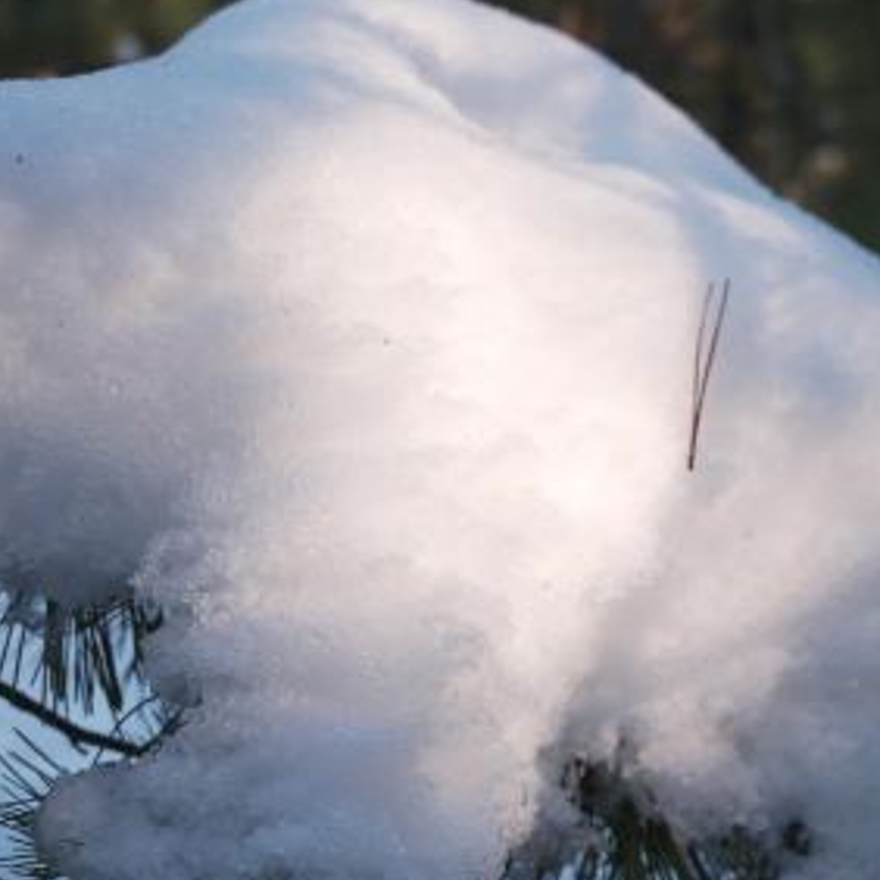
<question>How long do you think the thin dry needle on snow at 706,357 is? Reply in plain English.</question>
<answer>Around 81 millimetres long.</answer>
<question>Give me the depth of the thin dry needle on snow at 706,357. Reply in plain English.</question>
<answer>Its depth is about 868 millimetres.</answer>
